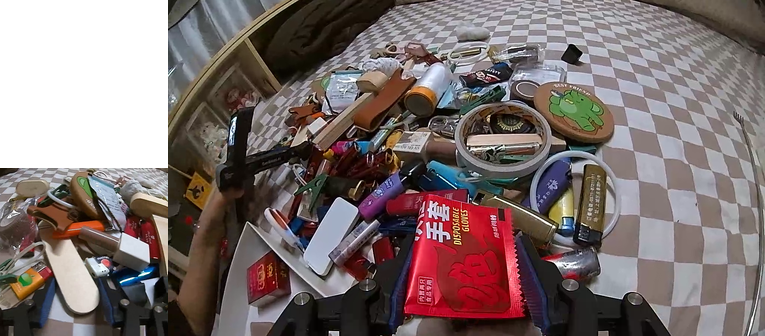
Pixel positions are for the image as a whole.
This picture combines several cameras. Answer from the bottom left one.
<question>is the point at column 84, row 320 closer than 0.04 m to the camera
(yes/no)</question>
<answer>no</answer>
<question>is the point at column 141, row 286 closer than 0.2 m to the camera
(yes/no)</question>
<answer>yes</answer>
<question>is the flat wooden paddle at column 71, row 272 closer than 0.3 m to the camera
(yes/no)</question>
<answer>yes</answer>
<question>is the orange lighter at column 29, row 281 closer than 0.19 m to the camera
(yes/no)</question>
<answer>yes</answer>
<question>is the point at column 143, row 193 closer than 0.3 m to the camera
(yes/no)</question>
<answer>yes</answer>
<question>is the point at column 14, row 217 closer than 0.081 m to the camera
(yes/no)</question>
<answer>no</answer>
